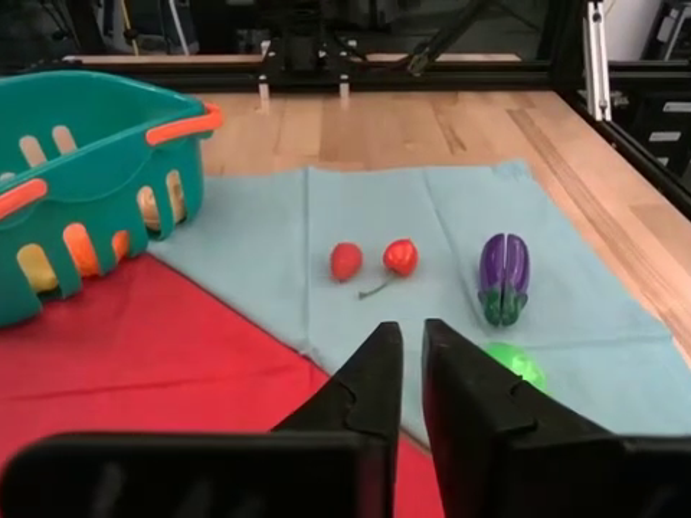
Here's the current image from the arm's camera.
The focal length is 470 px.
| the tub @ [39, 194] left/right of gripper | left |
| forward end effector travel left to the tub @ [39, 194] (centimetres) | 15 |
